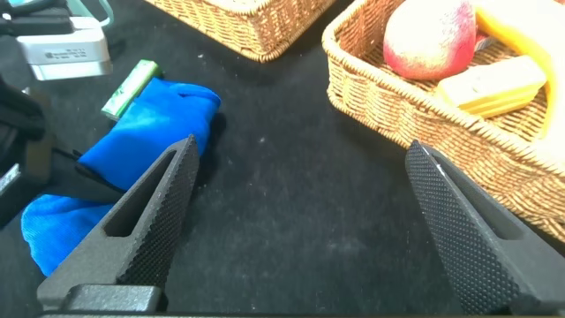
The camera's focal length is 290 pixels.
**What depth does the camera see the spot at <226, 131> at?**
296 mm

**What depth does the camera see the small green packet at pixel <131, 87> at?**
333 mm

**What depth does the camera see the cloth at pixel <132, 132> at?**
247 mm

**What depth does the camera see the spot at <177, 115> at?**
264 mm

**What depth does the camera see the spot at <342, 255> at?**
217 mm

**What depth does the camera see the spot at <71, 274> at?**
70 mm

